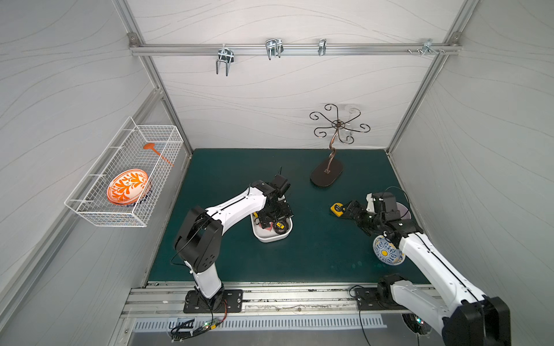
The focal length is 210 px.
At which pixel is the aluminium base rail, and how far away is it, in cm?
(143, 300), 76.1 cm
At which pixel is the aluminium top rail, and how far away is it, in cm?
(220, 51), 79.7 cm
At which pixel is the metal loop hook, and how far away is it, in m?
(274, 46), 0.782 m
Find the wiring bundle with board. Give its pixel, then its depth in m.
(175, 335), 0.686 m
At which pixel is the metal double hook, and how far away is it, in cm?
(225, 54), 79.6 cm
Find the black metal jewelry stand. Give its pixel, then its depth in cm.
(327, 174), 111.0 cm
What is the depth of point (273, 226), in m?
0.905
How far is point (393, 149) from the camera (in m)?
1.245
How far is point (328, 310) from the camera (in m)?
0.737
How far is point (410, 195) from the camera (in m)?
1.098
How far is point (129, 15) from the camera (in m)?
0.737
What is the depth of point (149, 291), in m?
0.775
